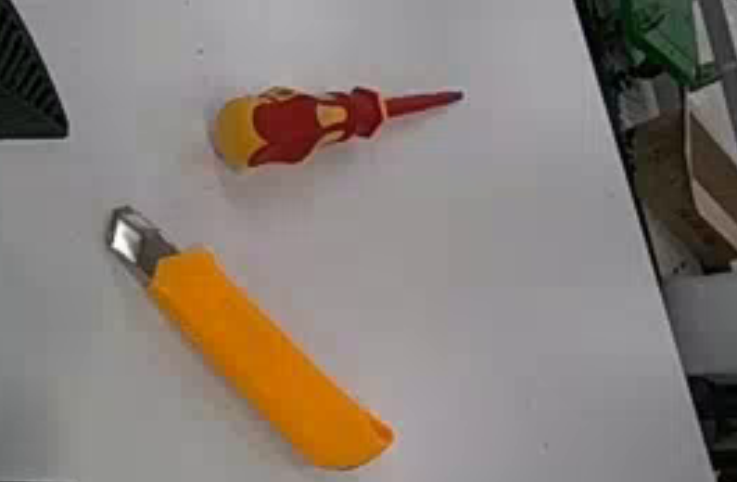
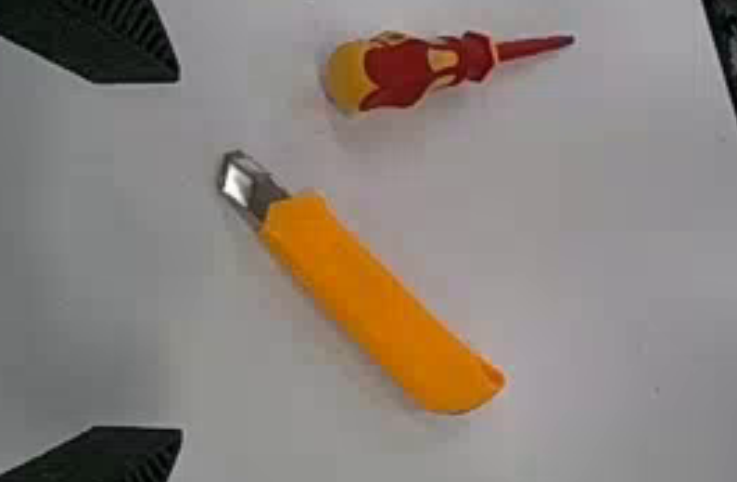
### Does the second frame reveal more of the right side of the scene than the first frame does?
No

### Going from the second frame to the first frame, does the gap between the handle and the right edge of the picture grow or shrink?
Grow

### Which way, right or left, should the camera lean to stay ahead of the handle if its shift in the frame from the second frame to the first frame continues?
Left

